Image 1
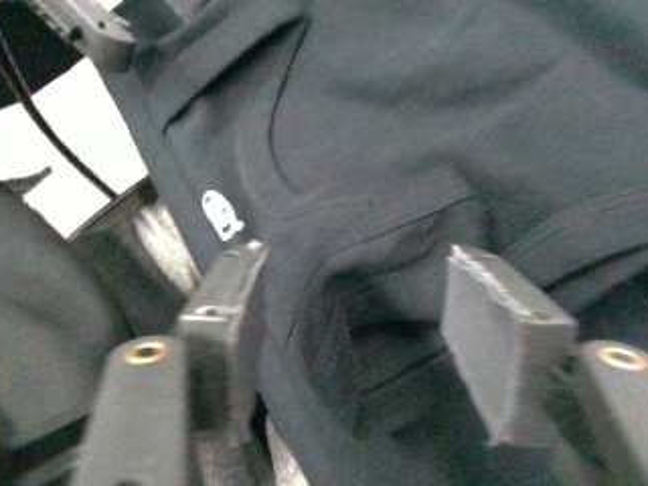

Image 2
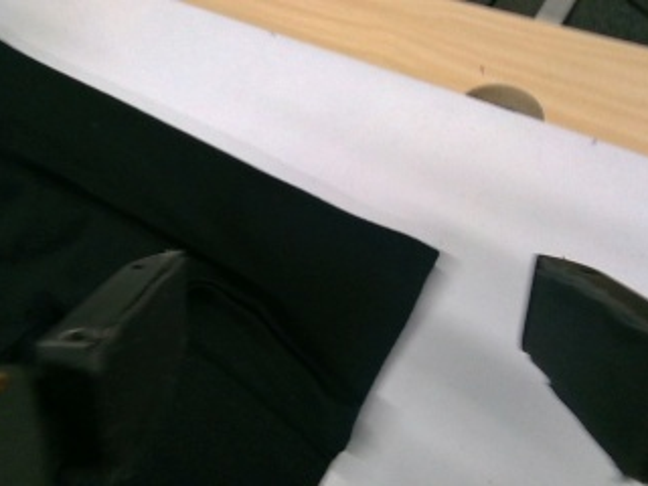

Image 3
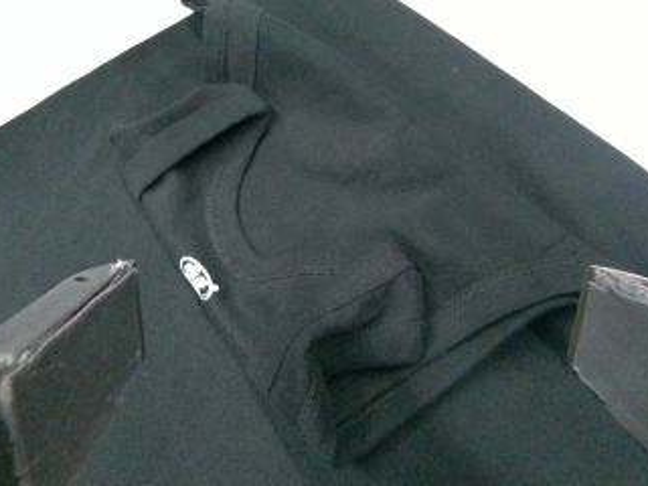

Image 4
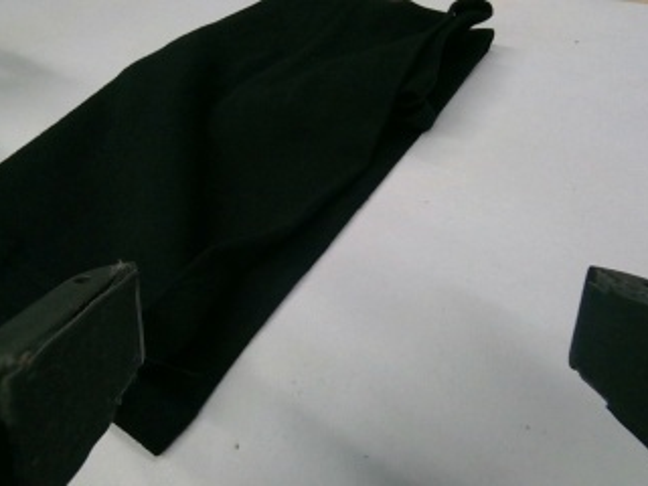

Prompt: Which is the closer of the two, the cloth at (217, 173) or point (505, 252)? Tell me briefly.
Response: Point (505, 252) is in front.

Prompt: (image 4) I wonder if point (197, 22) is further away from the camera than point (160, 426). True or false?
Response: True.

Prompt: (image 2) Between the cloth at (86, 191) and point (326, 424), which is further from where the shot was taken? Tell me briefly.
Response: The cloth at (86, 191) is more distant.

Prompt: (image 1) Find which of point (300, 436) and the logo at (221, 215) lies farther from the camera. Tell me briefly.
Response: My answer is the logo at (221, 215).

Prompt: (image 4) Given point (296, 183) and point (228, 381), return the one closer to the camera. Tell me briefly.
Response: Point (228, 381) is closest.

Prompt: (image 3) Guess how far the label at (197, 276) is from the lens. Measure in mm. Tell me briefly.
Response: Approximately 202 mm.

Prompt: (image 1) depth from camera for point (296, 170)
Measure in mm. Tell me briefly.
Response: Roughly 177 mm.

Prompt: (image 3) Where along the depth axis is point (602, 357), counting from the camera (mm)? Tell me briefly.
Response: About 85 mm from the camera.

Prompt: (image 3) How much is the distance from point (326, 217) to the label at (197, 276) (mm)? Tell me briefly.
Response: Roughly 66 mm.

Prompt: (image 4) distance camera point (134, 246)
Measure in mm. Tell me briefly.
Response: Looks like 198 mm.

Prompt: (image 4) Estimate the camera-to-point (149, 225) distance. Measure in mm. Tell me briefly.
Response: Close to 205 mm.

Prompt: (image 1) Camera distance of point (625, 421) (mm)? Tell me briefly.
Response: 54 mm from the camera.

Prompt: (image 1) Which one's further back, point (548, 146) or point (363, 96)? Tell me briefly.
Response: That's point (363, 96).

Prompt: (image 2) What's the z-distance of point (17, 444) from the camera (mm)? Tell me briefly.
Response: Depth: 49 mm.

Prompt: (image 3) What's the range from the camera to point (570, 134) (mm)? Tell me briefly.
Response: Depth: 205 mm.

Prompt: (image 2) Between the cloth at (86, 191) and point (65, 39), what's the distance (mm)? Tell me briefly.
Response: Looks like 149 mm.

